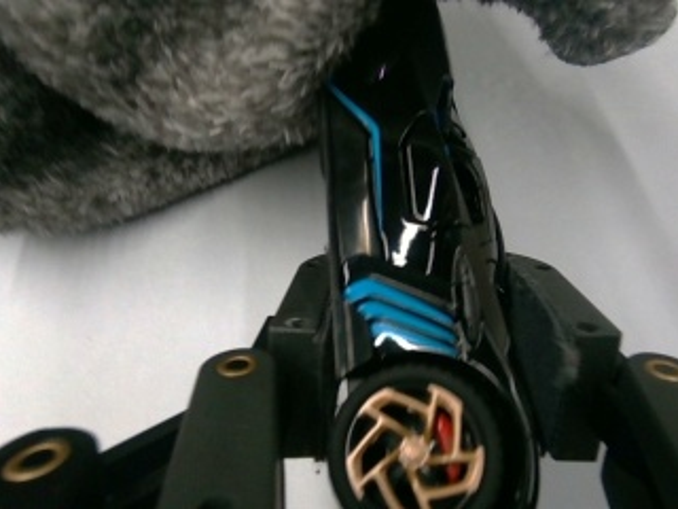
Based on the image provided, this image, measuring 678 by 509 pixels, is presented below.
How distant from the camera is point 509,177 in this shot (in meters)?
0.148

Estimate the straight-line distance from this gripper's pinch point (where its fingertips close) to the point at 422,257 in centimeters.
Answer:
3.6

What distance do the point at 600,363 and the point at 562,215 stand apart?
84 millimetres

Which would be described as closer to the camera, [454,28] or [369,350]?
[369,350]

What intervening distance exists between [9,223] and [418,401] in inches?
5.80

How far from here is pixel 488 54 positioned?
0.176m

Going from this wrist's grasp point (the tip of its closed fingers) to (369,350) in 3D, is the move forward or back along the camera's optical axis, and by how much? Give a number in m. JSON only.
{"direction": "back", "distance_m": 0.040}

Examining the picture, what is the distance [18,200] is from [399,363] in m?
0.136

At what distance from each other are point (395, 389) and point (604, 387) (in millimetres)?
32

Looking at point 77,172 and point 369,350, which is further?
point 77,172

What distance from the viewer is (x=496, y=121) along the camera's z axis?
0.160 meters

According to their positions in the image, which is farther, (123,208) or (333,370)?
(123,208)

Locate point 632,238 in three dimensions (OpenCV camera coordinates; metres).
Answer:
(0.088, -0.005, 0.131)

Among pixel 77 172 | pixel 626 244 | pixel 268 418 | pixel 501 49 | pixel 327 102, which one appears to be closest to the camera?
pixel 268 418

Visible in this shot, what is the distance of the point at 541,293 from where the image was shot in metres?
0.078

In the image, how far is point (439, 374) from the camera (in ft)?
0.220

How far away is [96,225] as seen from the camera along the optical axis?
0.164 metres

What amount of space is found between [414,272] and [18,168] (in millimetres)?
128

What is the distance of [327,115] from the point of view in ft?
0.293

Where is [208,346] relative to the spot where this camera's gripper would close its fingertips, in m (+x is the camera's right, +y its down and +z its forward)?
(-0.056, 0.018, 0.026)

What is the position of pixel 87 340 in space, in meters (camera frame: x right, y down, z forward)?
(-0.076, 0.026, 0.146)

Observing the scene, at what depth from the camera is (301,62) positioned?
0.091m

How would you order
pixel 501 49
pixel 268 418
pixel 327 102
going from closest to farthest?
pixel 268 418
pixel 327 102
pixel 501 49

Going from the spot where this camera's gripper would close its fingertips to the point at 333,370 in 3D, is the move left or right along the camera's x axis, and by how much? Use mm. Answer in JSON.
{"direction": "left", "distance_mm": 19}

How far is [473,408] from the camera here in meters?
0.066

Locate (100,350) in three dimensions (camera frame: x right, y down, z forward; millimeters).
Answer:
(-71, 29, 143)

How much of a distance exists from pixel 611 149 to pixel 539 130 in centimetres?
2.4
